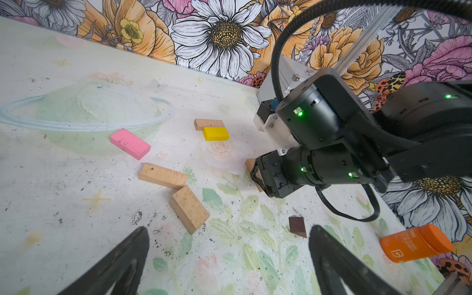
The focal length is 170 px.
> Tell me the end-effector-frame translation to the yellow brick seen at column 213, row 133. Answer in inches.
1.4 inches left, 2.9 inches down, 12.0 inches forward
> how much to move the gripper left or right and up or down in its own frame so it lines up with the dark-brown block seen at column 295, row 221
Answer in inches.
5.4 inches right, 8.0 inches down
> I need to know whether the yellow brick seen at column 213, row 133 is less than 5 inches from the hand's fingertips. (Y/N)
N
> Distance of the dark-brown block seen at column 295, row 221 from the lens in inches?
Approximately 13.4 inches
